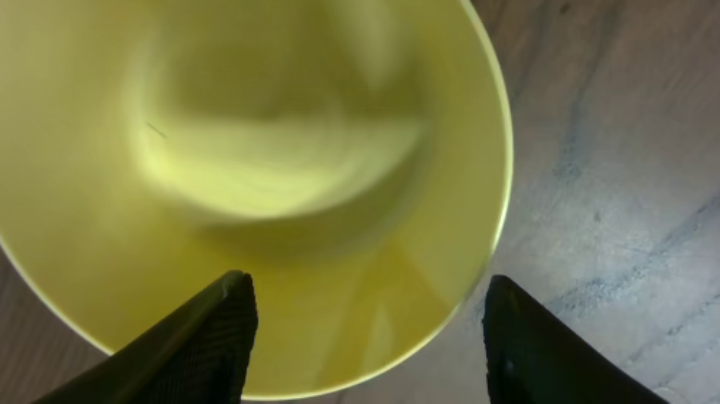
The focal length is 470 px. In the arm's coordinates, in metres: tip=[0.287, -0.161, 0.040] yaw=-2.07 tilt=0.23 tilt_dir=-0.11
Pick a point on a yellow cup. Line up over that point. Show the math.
Yellow cup: pixel (234, 113)
Where the gripper would land: (377, 228)
Gap right in the picture ≈ -0.044 m
Gap up in the picture ≈ 0.032 m
Picture right, in the arm's axes = (cos(yaw), sin(yaw)) = (cos(-2.07), sin(-2.07)) = (-0.479, -0.878)
Picture up, in the arm's axes = (-sin(yaw), cos(yaw)) = (0.878, -0.479)
Move = gap right × picture right + gap up × picture up = -0.044 × (-0.479, -0.878) + 0.032 × (0.878, -0.479) = (0.049, 0.023) m
Goal = tip + move = (0.287, -0.161) + (0.049, 0.023) = (0.336, -0.138) m
Distance to move = √(0.049² + 0.023²) = 0.054 m
Lined up before the move (within 0.02 m)? 0.054 ≥ 0.02, so no
